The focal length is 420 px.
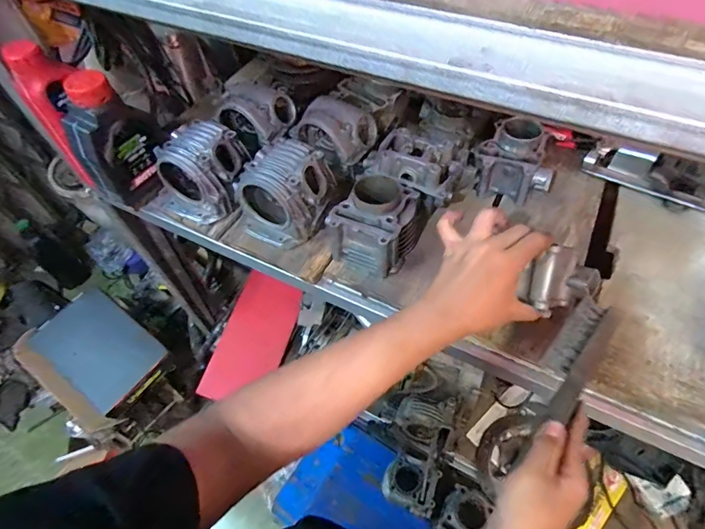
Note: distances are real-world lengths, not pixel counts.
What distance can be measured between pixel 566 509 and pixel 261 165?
52.6 cm

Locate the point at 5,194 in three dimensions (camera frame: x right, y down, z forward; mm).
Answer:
(-1576, -317, 1959)

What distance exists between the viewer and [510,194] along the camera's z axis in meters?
0.683

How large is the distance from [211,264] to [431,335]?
911mm

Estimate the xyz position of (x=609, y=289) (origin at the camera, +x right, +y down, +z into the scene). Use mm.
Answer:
(356, 35, 570)

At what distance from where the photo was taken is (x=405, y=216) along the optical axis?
0.584 meters

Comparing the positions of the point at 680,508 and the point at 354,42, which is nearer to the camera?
the point at 354,42

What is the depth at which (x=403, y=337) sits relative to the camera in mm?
413

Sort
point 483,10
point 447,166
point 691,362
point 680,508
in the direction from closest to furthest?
1. point 483,10
2. point 691,362
3. point 447,166
4. point 680,508

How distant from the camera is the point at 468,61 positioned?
243 millimetres

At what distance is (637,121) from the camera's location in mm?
216

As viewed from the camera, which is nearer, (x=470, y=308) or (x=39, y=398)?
(x=470, y=308)

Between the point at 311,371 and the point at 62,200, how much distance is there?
2.289 meters

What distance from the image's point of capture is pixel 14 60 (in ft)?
1.712

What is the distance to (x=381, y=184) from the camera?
0.583 m

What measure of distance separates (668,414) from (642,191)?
38.4 centimetres

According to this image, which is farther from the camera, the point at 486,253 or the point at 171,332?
the point at 171,332

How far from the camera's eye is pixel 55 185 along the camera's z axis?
6.583 feet

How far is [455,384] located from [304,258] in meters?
0.463

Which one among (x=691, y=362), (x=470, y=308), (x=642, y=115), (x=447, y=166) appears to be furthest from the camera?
(x=447, y=166)

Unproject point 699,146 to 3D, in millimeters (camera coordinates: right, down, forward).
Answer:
(177, -60, 208)

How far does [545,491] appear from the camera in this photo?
34.8 cm

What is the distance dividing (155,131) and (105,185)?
11.1 cm
